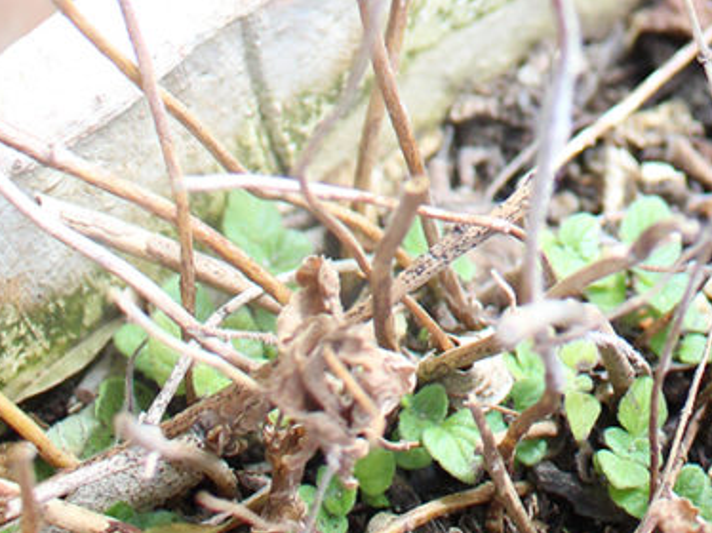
Question: Point x=613, y=128 or point x=343, y=402, which one's closer?
1. point x=343, y=402 2. point x=613, y=128
Answer: 1

Question: From the camera, how far is the dried brown leaf at x=334, y=370?
1. 61.4 centimeters 2. 93.0 centimeters 3. 40.5 centimeters
Answer: 3

Question: Could you estimate how far point x=448, y=50 is from the camera?
1. 53.7 centimeters 2. 25.9 centimeters
Answer: 1

Question: i need the depth for point x=80, y=316
1. 49.3 centimeters 2. 76.2 centimeters 3. 31.9 centimeters 4. 117.8 centimeters
Answer: 1

